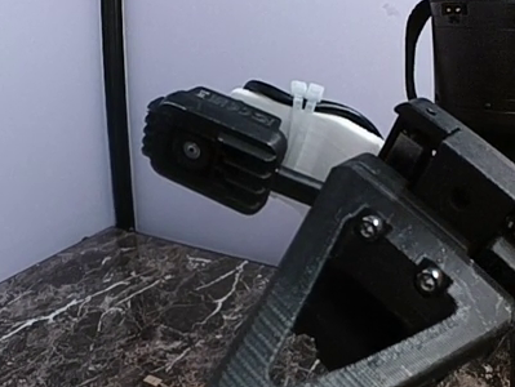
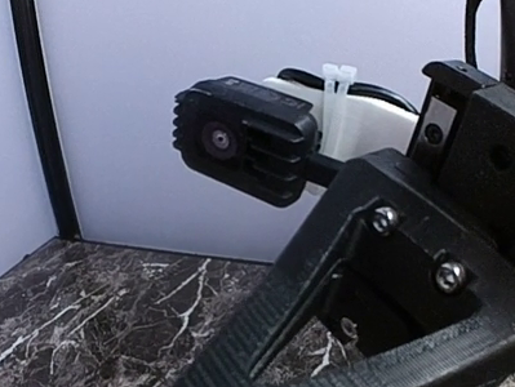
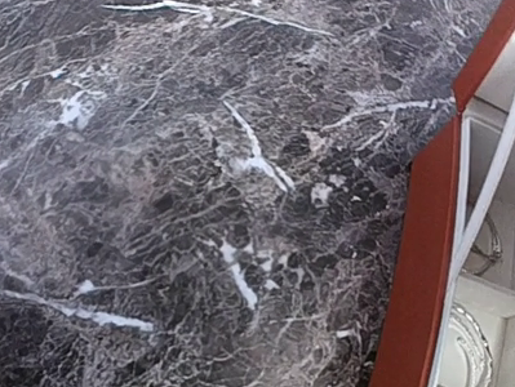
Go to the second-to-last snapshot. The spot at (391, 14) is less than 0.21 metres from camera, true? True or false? false
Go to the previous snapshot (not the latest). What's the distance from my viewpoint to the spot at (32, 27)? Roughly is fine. around 0.63 metres
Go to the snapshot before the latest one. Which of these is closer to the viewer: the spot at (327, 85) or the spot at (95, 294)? the spot at (327, 85)
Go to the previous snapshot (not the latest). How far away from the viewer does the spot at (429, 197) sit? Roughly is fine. around 0.10 metres
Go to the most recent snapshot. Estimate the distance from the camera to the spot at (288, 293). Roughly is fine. around 0.24 metres
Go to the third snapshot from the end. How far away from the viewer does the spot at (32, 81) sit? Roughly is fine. around 0.65 metres
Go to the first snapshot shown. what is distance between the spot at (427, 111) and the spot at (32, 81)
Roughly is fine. around 0.69 metres
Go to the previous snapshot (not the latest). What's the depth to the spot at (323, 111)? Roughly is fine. around 0.16 metres
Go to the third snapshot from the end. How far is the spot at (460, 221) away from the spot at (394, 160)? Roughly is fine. around 0.03 metres
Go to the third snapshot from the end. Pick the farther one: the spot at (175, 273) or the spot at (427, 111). the spot at (175, 273)
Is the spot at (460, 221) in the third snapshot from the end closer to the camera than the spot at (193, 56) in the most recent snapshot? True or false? true
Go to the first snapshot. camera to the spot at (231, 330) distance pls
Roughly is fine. around 0.52 metres
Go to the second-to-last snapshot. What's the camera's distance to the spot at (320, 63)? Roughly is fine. around 0.54 metres
